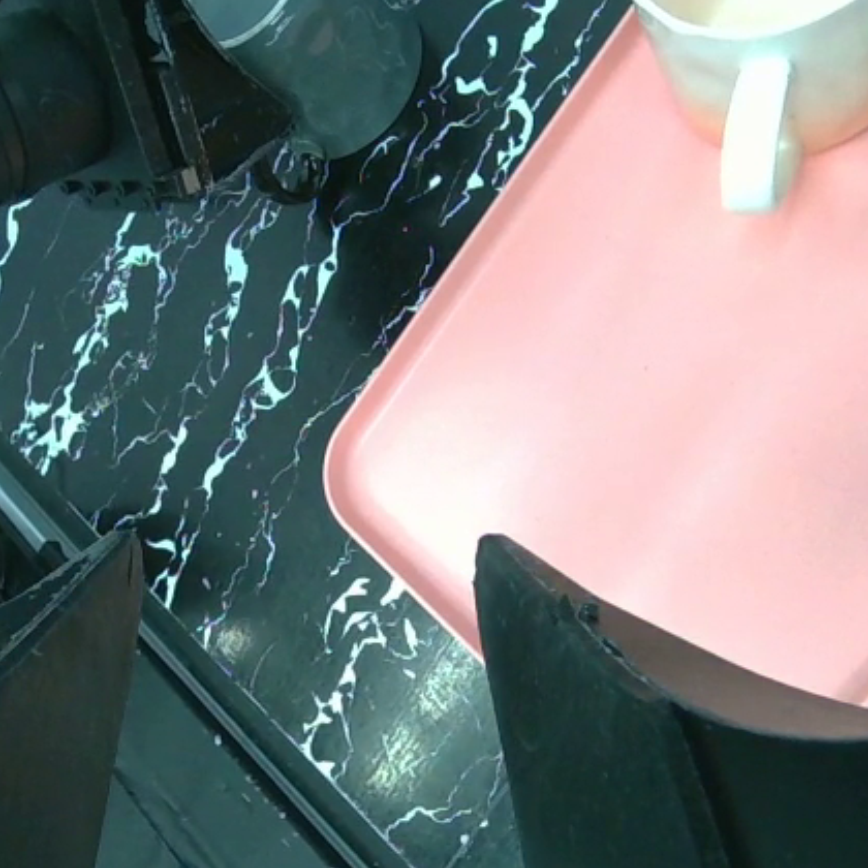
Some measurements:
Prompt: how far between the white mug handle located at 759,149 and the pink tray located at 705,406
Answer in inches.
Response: That's roughly 3.9 in.

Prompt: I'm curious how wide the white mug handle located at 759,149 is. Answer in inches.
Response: I'd estimate 0.7 in.

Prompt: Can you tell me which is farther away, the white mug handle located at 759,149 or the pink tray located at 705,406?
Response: Probably the pink tray.

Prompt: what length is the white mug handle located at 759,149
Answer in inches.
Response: close to 1.7 in

